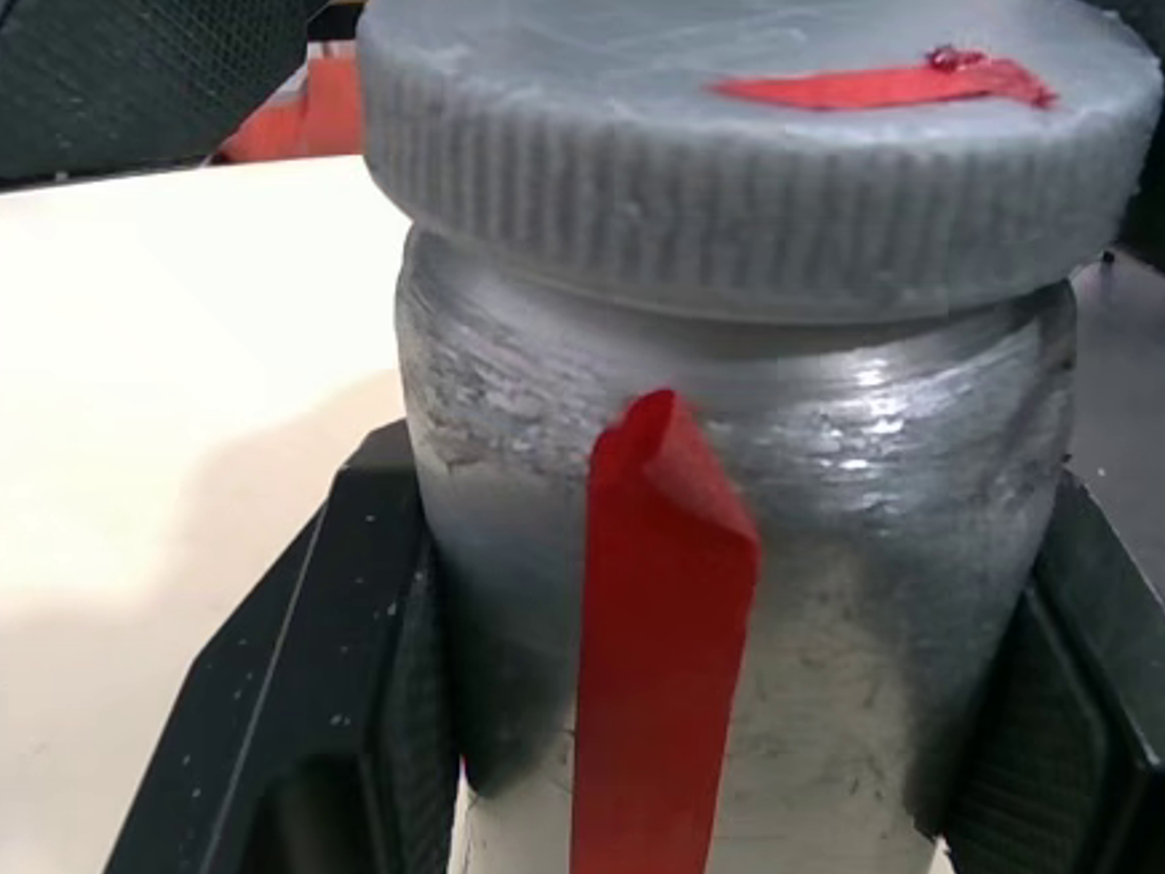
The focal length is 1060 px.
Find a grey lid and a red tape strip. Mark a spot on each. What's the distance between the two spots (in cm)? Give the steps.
Grey lid: pixel (912, 228), depth ~ 5.3 cm
Red tape strip: pixel (674, 549), depth ~ 5.8 cm
Offset across the image ~ 2.1 cm
Depth offset = 5.8 - 5.3 = 0.5 cm
Total distance = sqrt(offset across the image**2 + depth offset**2) = sqrt(2.1**2 + 0.5**2) = 2.2 cm
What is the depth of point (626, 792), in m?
0.066
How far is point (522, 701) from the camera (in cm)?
7.0
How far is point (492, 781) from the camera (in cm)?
7.6
